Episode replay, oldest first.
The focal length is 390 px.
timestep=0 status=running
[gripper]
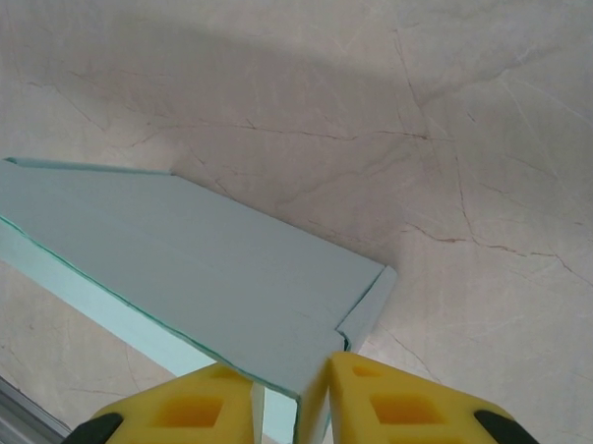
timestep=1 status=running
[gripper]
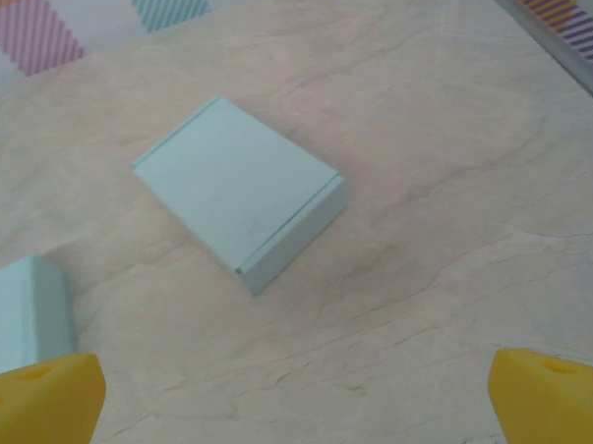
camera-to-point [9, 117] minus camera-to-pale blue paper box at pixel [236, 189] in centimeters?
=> approx. 17 cm
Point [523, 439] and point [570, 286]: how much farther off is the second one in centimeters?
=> approx. 17 cm
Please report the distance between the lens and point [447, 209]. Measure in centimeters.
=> approx. 30 cm
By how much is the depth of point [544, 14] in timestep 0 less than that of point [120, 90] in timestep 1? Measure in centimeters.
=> 27 cm
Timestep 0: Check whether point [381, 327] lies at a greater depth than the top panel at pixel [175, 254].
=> yes
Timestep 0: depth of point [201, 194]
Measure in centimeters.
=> approx. 22 cm
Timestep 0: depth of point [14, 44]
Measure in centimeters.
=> approx. 29 cm
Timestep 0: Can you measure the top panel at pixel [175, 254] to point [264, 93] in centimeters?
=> approx. 14 cm
